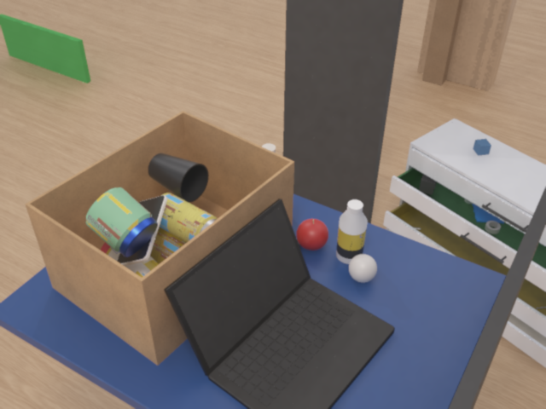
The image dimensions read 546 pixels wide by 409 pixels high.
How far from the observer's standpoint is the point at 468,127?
2396mm

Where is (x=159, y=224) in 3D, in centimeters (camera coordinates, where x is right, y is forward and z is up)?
(-21.8, 119.5, -3.9)

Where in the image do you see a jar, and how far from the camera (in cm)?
(121,221), 103.7 cm

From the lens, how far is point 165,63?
3710 millimetres

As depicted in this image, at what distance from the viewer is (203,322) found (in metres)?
1.059

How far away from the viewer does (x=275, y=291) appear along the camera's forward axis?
118.0cm

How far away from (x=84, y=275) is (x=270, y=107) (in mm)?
2350

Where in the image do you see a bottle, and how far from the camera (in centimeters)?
[351,232], 123.8 centimeters

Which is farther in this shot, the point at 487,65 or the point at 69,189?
the point at 487,65

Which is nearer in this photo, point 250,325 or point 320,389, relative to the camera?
point 320,389

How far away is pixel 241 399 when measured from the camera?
1038 mm

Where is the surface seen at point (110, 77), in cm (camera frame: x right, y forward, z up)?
(-94.0, 357.8, 73.8)

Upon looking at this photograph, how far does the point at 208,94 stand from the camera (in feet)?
11.280

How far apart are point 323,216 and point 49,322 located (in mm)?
624

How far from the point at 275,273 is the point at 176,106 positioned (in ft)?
7.621

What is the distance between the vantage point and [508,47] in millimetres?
3906

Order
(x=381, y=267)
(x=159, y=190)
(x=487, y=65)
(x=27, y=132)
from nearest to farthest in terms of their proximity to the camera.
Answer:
(x=381, y=267)
(x=159, y=190)
(x=27, y=132)
(x=487, y=65)

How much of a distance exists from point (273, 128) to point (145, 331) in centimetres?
222.2

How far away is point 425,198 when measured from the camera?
222.7cm
